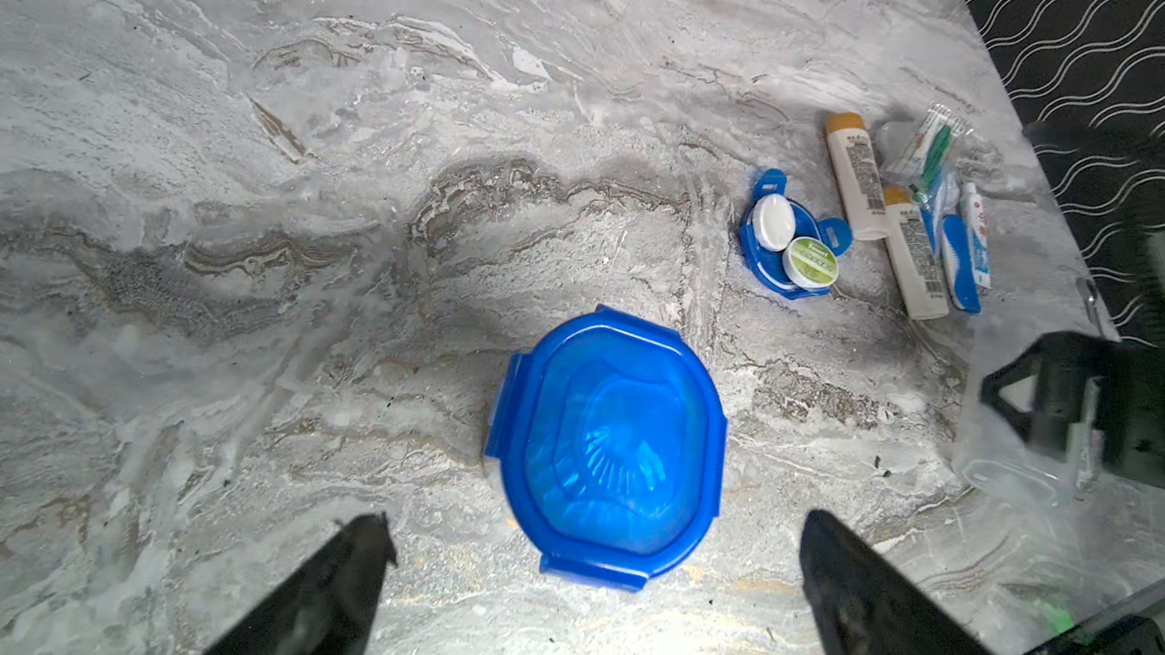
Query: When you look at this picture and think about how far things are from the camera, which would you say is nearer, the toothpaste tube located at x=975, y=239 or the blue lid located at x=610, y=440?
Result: blue lid
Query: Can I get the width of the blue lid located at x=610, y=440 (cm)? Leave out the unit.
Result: 8.5
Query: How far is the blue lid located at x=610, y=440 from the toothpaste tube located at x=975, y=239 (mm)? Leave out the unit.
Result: 515
